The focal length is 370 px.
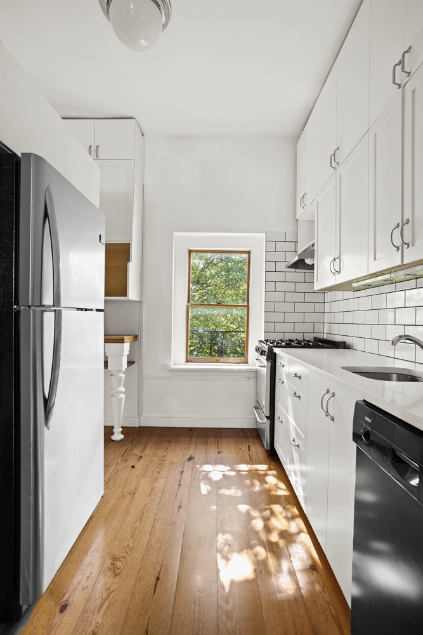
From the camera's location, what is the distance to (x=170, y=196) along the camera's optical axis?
3617mm

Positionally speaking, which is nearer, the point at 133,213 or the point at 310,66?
the point at 310,66

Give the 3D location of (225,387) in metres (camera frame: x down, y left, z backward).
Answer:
(0.69, -0.14, -3.62)

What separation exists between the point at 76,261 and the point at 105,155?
82.7 inches

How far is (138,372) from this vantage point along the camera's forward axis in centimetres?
360

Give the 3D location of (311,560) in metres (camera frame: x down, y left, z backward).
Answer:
(1.10, -0.45, -1.67)

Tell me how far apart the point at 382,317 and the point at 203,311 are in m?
1.94

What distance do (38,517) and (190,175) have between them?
3.14 meters

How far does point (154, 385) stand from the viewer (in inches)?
142

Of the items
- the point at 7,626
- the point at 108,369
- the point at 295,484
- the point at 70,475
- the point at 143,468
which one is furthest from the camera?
the point at 108,369

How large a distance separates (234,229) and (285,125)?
1.03 meters

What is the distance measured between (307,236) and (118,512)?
2.78m

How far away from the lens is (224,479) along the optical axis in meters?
2.50

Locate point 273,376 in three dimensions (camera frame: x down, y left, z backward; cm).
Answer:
(47, -49, -290)

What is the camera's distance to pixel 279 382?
2.73 meters

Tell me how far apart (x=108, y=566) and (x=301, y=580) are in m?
0.83

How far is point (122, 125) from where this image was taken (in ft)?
10.8

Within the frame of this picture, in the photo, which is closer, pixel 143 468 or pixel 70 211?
pixel 70 211

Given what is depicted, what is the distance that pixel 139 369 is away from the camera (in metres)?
3.60

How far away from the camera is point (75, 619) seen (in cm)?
133

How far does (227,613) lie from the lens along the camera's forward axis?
1362 millimetres

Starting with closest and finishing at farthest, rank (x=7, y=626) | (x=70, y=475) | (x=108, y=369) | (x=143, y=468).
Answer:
(x=7, y=626)
(x=70, y=475)
(x=143, y=468)
(x=108, y=369)

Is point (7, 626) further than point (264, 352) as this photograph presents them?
No
